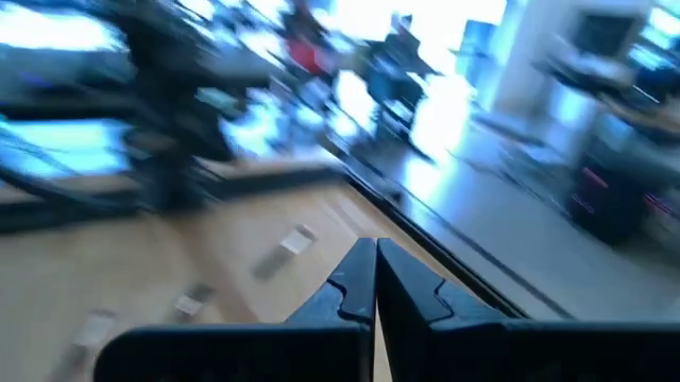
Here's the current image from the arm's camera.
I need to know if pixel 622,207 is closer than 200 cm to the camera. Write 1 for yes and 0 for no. 0
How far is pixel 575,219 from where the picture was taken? 277.5 cm
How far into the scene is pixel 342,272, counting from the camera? 7.9 cm
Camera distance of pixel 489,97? 373.1 cm
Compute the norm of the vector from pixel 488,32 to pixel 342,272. 410.3 cm
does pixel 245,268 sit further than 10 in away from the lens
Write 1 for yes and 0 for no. 1
